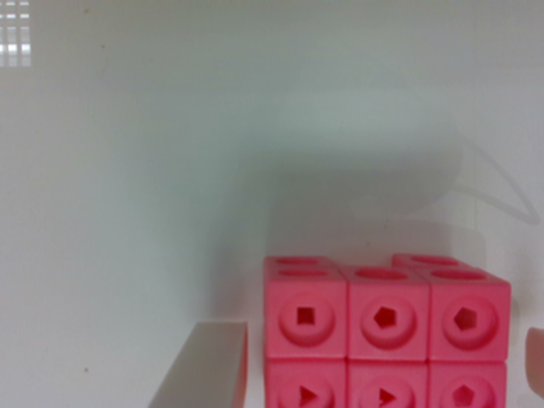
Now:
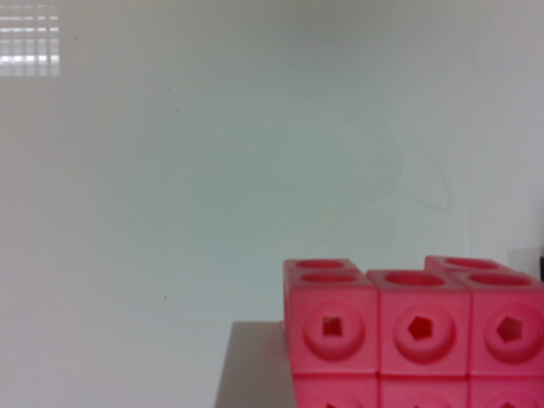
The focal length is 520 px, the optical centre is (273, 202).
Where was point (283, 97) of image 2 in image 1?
[282, 24]
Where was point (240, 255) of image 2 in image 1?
[213, 298]
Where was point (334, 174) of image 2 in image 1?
[371, 156]
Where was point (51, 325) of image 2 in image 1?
out of view
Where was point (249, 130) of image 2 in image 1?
[224, 81]
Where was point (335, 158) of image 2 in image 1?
[373, 130]
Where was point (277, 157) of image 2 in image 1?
[274, 128]
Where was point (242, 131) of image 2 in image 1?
[212, 84]
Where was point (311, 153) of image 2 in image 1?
[333, 122]
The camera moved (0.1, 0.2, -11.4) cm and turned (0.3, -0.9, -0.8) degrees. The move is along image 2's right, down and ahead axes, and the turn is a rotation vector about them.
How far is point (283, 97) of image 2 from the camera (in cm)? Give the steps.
In image 1: (282, 24)
Lens distortion: small
Without the rotation = (282, 24) rotated by (-0.3, 0.9, 0.8) degrees = (293, 27)
Parallax in y = 27 - 97 = -70 px
Pixels from centre = 27 - 202 = -175 px
Depth = (focal length * move down - pixels from centre * move ahead) / parallax = (520 * 0.2 - (-175) * (-11.4)) / (-70) = (104 - 1995) / (-70) = -1891 / (-70) = 27.0 cm
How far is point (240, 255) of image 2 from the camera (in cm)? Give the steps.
In image 1: (213, 298)
Lens distortion: small
Without the rotation = (213, 298) rotated by (-0.3, 0.9, 0.8) degrees = (220, 300)
Parallax in y = 300 - 255 = 45 px
Pixels from centre = 300 - 202 = 98 px
Depth = (focal length * move down - pixels from centre * move ahead) / parallax = (520 * 0.2 - 98 * (-11.4)) / 45 = (104 - (-1117.2)) / 45 = 1221.2 / 45 = 27.1 cm
